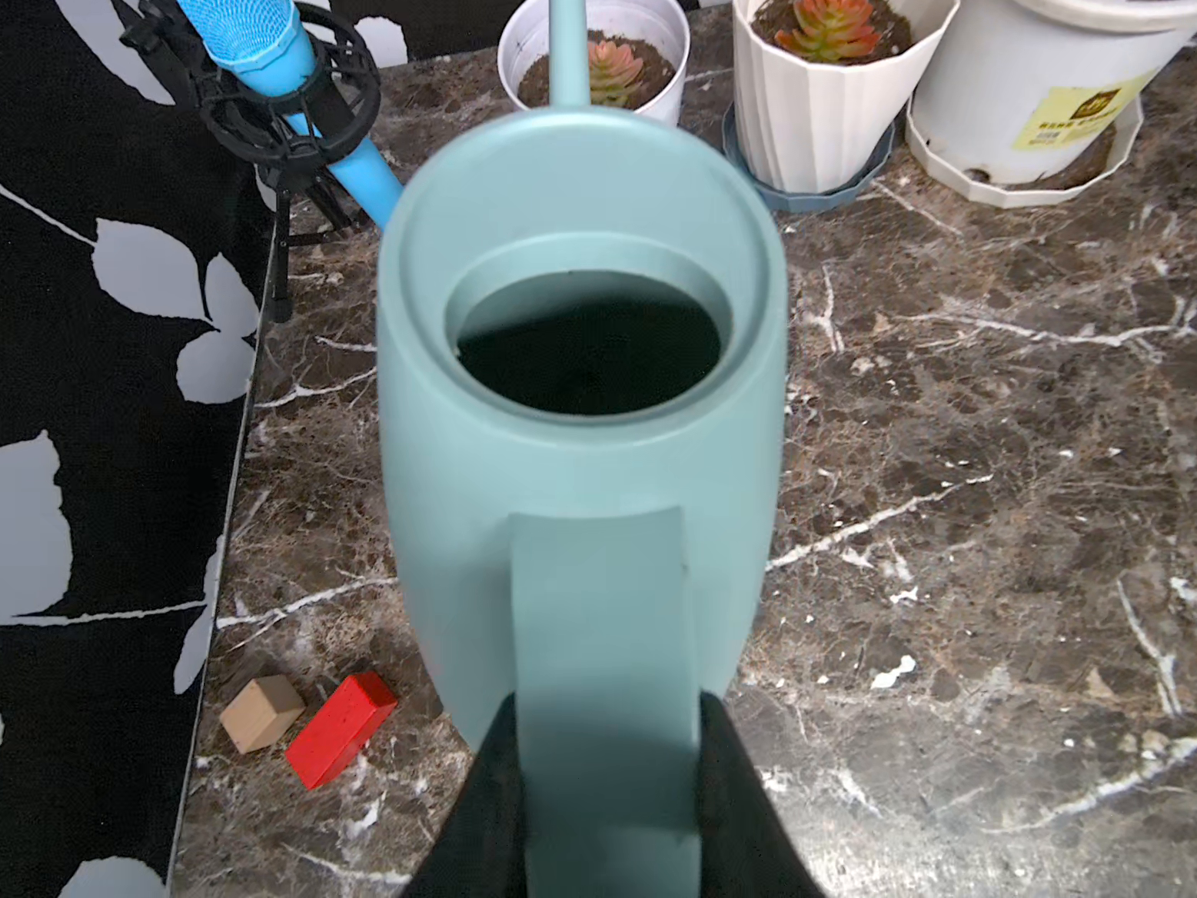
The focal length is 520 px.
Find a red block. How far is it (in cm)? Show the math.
Position in the image: (339, 730)
Edge pixels: (318, 711), (362, 748)
Span in pixels = sqrt((362 - 318)^2 + (748 - 711)^2) = 57 px
True span ≈ 3.5 cm
Depth = focal length * true span / span in pixels = 520 * 3.5 / 57 = 31.9 cm
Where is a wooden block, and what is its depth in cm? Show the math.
Position in the image: (262, 710)
Edge pixels: (240, 691), (283, 734)
Span in pixels = sqrt((283 - 240)^2 + (734 - 691)^2) = 61 px
True span ≈ 3.7 cm
Depth = focal length * true span / span in pixels = 520 * 3.7 / 61 = 31.5 cm
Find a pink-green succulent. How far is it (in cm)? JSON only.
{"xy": [616, 68], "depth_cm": 35.9}
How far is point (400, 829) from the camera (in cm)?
31.9
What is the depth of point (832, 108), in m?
0.327
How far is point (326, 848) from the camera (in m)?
0.322
